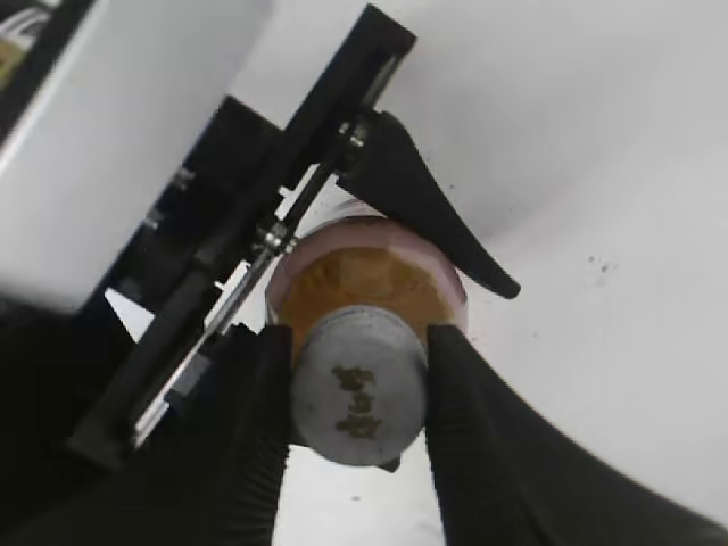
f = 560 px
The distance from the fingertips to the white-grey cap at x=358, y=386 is 1.4 cm.
